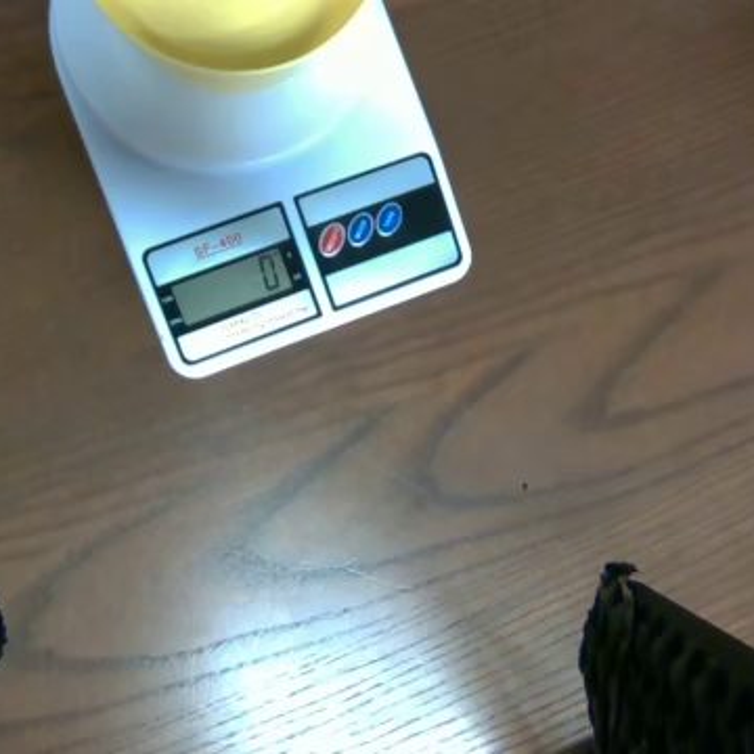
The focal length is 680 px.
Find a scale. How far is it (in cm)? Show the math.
Pixel: (277, 187)
Opposite edges: (105, 198), (412, 82)
Apparent span = √((412 − 105)² + (198 − 82)²) = 328 px
Actual span ≈ 15.1 cm
Depth = focal length × actual span / apparent span = 680 × 15.1 / 328 = 31.3 cm
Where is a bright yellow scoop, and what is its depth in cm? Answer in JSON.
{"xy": [220, 34], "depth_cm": 28.5}
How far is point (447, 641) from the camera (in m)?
0.334
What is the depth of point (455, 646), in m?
0.334
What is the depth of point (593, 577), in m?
0.342
